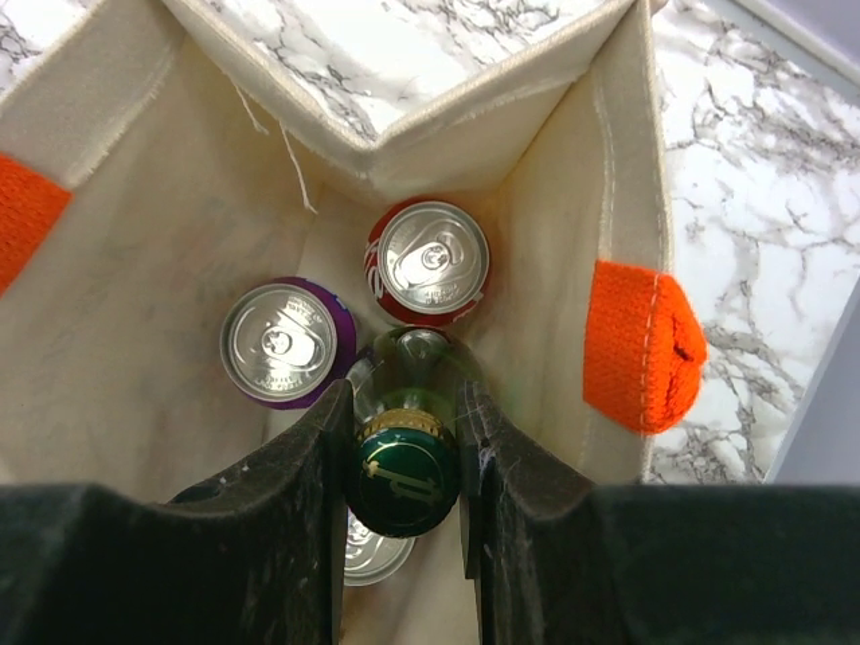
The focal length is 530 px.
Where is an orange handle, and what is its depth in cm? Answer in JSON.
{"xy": [647, 348], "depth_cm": 11.8}
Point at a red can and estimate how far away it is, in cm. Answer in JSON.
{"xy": [427, 249], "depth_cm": 25.3}
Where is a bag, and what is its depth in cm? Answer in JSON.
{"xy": [186, 214], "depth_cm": 20.1}
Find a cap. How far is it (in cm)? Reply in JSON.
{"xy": [405, 470], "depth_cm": 8.6}
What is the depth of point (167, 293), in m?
0.228
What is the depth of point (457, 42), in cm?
37.5
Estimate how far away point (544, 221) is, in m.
0.194
